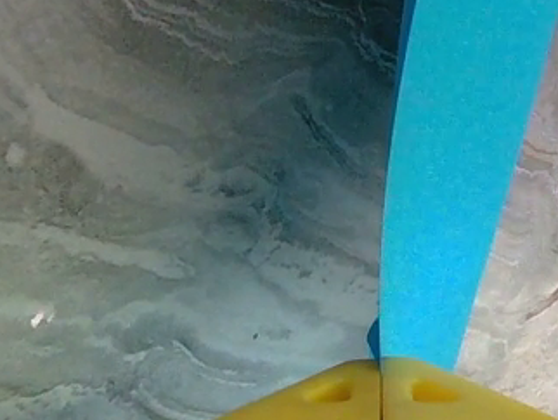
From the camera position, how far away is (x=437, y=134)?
0.12m

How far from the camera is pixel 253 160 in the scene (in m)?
0.11

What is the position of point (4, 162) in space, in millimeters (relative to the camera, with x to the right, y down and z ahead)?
(-33, -6, 88)

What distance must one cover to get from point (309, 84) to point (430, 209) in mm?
36

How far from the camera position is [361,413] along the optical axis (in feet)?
0.25

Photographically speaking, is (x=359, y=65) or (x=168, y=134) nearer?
(x=168, y=134)

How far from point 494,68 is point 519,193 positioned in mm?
55

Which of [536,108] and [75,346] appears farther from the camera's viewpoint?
[536,108]

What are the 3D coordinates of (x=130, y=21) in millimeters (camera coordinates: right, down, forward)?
(-19, -25, 91)

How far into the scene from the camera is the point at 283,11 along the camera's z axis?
0.11 metres

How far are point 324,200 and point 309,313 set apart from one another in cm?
2.4

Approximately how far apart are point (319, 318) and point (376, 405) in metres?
0.06

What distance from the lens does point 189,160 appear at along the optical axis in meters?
0.10

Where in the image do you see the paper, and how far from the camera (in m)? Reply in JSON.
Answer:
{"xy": [487, 35], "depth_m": 0.129}

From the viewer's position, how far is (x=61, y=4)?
84mm

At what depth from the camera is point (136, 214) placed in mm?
102

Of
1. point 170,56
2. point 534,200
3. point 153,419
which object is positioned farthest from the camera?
point 534,200

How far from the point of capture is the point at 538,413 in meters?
0.07
